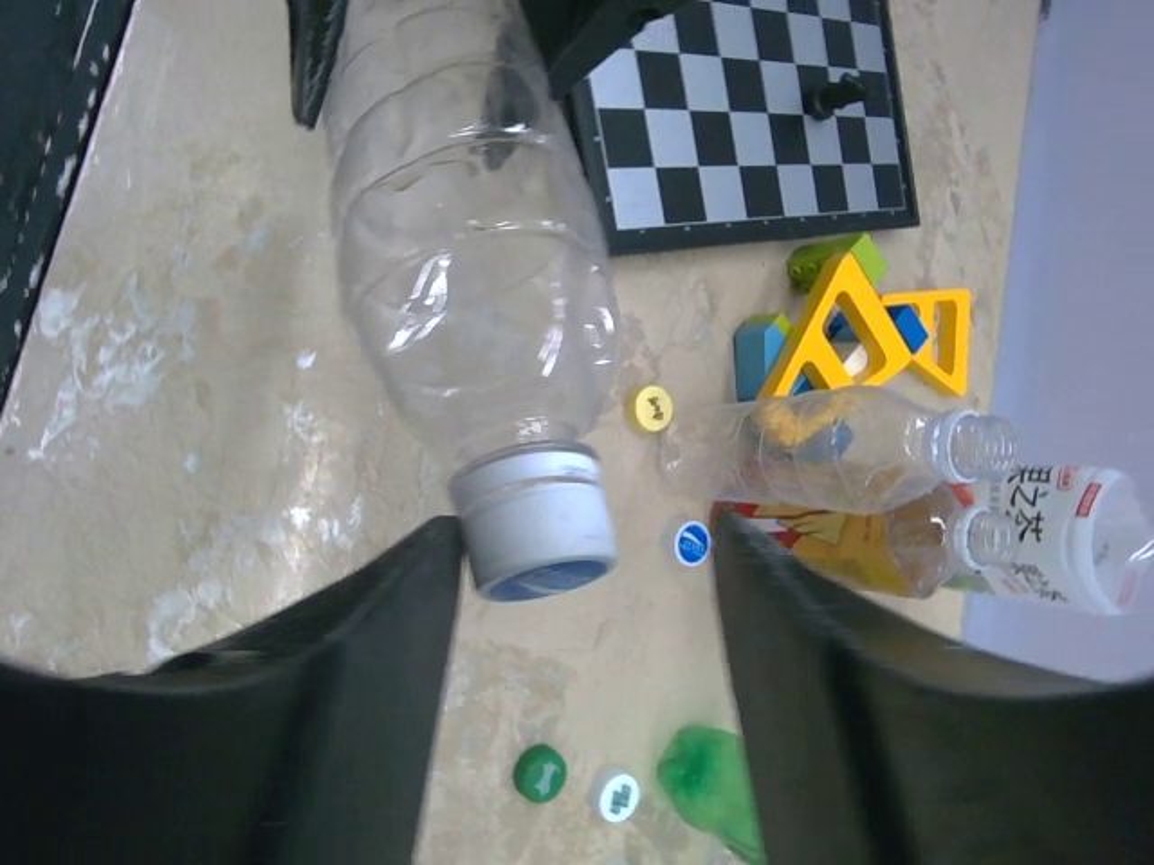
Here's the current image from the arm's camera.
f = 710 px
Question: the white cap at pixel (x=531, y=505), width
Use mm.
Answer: 28

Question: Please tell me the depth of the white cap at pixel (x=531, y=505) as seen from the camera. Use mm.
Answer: 133

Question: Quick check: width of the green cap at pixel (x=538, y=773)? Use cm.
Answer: 3

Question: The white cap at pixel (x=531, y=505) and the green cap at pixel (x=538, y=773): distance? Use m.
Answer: 0.32

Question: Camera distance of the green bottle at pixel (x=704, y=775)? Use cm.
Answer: 43

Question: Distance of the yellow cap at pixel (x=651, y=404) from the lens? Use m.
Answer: 0.44

